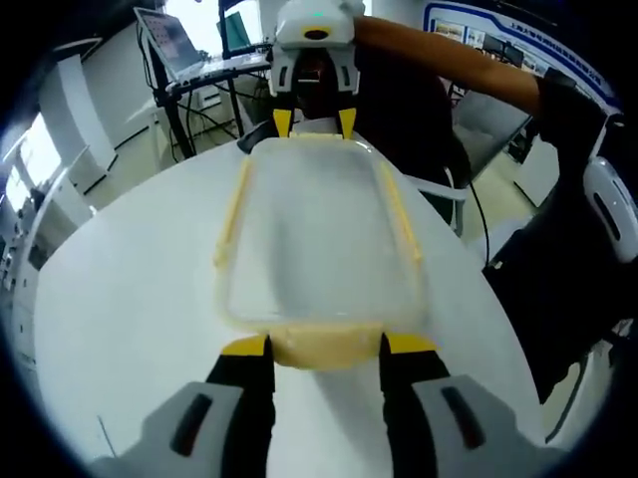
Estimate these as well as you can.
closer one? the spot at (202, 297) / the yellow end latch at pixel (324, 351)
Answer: the yellow end latch at pixel (324, 351)
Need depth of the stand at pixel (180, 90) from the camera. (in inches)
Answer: 10.5 in
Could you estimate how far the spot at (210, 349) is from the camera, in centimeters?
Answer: 16.0 cm
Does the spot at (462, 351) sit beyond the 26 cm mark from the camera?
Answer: no
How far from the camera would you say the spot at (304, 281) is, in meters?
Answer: 0.166 m
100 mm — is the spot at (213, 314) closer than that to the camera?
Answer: no
